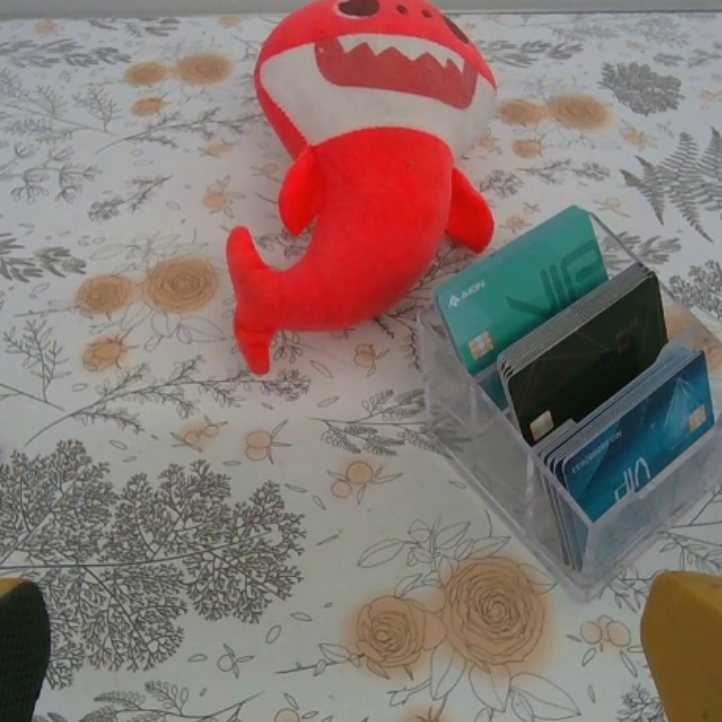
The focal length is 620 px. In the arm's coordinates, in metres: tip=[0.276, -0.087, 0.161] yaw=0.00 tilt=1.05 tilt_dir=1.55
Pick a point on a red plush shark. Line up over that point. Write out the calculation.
Red plush shark: at (376, 92)
Spot straight below the gripper: (334, 718)
Gap right in the image ≈ 0.021 m
Gap up in the image ≈ 0.252 m
Image right, in the arm's axes = (cos(yaw), sin(yaw)) = (cos(0.00), sin(0.00)) = (1.000, 0.000)
Image up, in the arm's axes = (-sin(yaw), cos(yaw)) = (0.000, 1.000)
Move = gap right · image right + gap up · image up = 0.021 · (1.000, 0.000) + 0.252 · (0.000, 1.000) = (0.021, 0.252) m
Goal = tip + move = (0.276, -0.087) + (0.021, 0.252) = (0.297, 0.165) m
Length of the move = √(0.021² + 0.252²) = 0.253 m
Lined up to begin with (within 0.02 m)? 0.253 ≥ 0.02, so no
